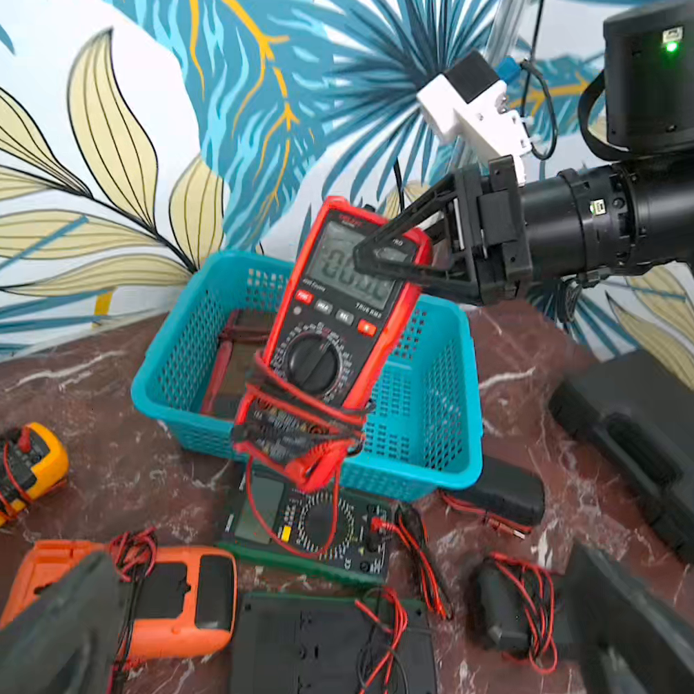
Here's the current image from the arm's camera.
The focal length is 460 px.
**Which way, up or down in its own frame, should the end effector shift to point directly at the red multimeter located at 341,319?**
down

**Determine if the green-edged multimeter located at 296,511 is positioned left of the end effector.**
yes

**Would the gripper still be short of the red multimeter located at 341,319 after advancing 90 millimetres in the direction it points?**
yes

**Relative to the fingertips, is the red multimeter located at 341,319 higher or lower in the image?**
higher

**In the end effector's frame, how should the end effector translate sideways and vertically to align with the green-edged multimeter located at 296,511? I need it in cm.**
left 5 centimetres and down 30 centimetres

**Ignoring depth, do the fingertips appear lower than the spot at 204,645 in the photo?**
no

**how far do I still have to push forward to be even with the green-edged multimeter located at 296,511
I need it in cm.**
27 centimetres

